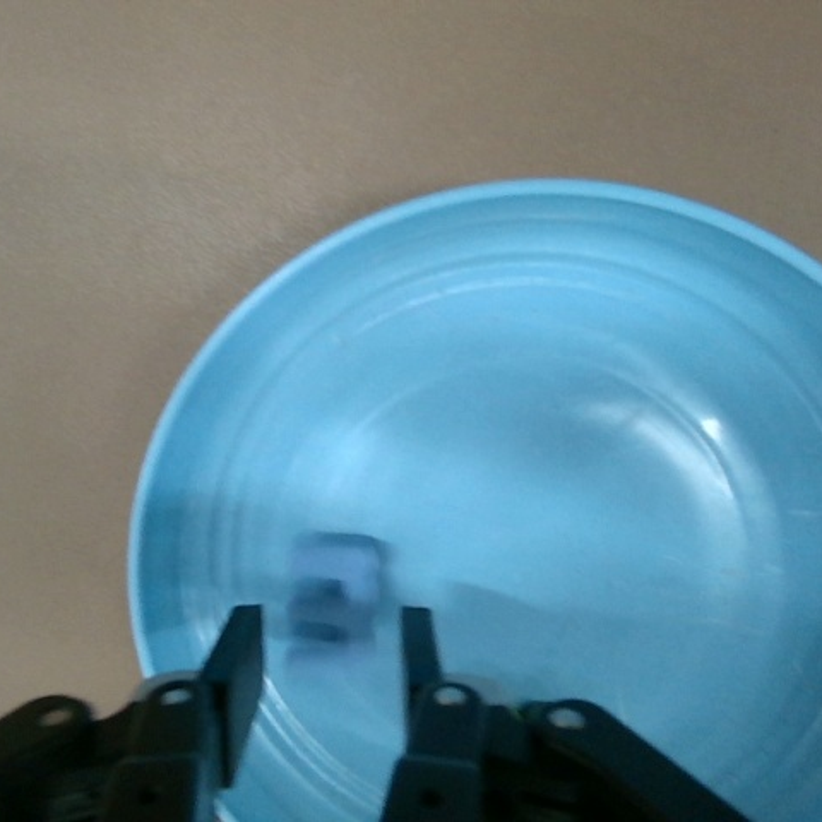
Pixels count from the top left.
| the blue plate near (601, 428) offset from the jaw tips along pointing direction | 7 millimetres. |
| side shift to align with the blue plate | Right by 68 millimetres. |
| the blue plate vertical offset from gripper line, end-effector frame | Up by 59 millimetres. |
